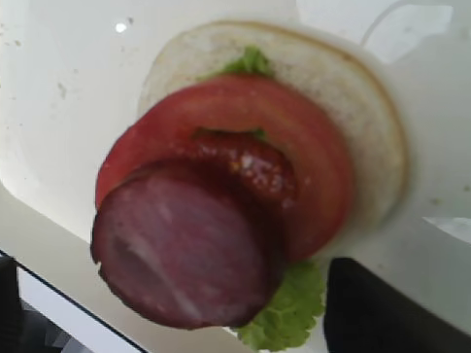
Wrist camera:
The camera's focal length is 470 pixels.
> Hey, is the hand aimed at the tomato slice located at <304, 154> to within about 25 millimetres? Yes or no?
No.
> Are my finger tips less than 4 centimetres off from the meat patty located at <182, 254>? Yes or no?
Yes.
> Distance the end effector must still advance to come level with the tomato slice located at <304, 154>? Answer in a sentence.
The fingertips would come level with the tomato slice located at <304, 154> after a forward move of 1.5 centimetres.
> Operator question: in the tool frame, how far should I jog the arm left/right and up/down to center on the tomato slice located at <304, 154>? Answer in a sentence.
It's 3.4 centimetres to the right and 3.2 centimetres up in the gripper's frame.
